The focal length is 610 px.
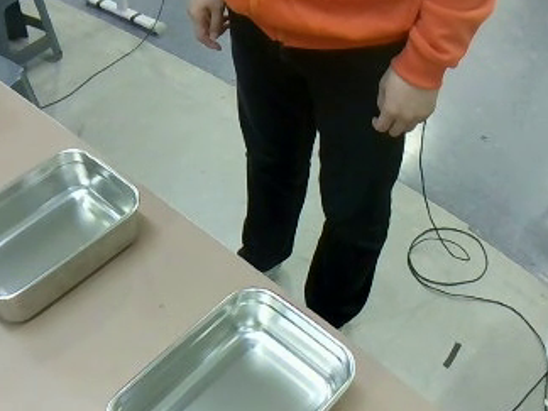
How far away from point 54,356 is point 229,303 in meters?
0.169

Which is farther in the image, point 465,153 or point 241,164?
point 465,153

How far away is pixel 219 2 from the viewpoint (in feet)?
3.378

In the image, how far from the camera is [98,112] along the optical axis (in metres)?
2.191

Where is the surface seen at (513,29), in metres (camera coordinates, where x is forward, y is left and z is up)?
(2.865, -1.227, 0.907)

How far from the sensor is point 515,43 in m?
2.767

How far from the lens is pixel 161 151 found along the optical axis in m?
2.051

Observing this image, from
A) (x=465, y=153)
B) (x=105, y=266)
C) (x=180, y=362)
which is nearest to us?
(x=180, y=362)

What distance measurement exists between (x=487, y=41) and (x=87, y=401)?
8.945 feet

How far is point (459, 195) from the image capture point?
1.996 meters

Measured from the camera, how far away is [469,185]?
2.039m

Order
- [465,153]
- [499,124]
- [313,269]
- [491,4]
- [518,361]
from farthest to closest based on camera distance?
[499,124]
[465,153]
[518,361]
[313,269]
[491,4]

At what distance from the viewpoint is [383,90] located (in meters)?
0.910

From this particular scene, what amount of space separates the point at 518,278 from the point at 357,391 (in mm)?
1432

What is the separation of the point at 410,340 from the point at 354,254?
42.6cm

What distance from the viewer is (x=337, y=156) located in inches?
43.10

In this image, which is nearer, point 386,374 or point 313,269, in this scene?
point 386,374

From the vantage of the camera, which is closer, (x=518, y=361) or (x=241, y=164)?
(x=518, y=361)

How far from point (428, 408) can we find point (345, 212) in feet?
2.354

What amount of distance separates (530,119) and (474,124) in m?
0.288

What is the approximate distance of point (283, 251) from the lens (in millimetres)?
1601

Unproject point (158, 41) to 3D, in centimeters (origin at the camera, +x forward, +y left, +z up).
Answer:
(252.2, 47.9, 71.2)

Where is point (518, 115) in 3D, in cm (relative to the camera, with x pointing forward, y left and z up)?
(235.6, -100.5, 38.2)
